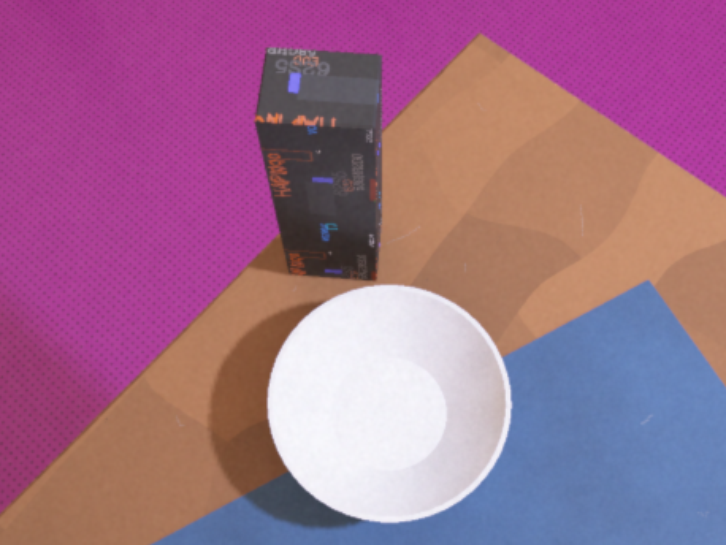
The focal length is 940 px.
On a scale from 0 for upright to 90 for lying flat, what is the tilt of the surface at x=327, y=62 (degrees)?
about 90°
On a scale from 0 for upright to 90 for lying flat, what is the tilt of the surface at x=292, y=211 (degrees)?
about 0°
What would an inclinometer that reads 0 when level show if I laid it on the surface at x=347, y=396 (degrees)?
about 0°
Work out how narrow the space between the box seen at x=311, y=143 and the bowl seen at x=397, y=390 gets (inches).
about 0.5 inches
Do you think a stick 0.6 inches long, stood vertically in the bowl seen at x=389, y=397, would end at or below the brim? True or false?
true
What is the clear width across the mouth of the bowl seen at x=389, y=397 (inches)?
about 3.3 inches
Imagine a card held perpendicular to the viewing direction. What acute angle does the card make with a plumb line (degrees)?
about 67°
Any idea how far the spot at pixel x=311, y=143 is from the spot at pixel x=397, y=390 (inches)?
about 4.5 inches
